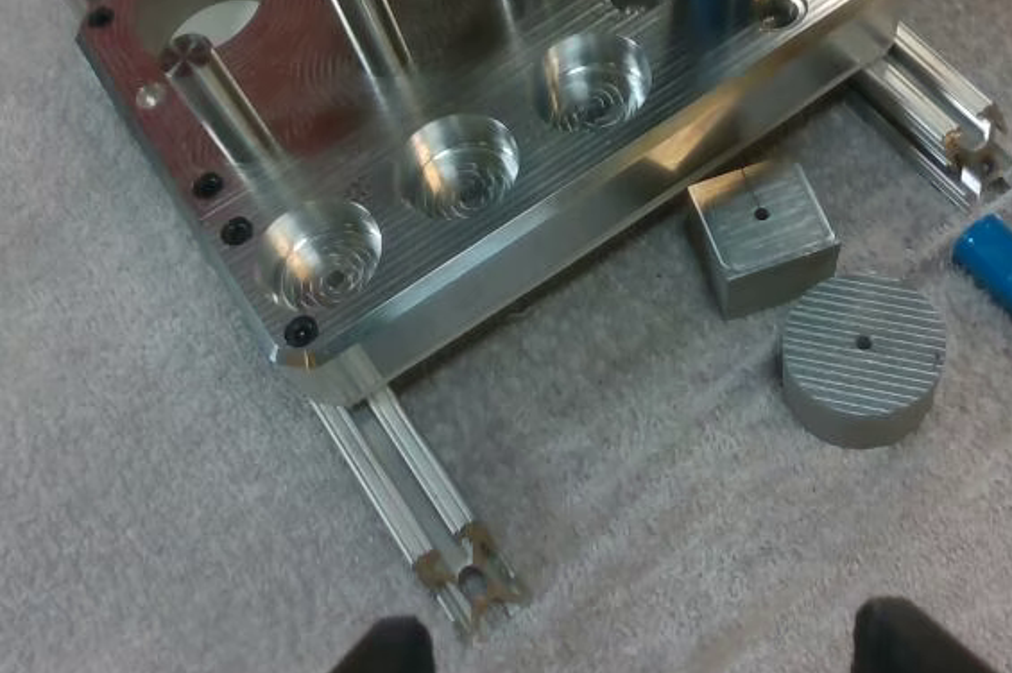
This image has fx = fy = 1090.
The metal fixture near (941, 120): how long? I'd guess 6.2 centimetres.
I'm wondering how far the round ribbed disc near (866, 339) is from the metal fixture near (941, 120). Straight line: 9.0 centimetres.
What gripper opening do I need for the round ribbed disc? Just about 4.7 centimetres.
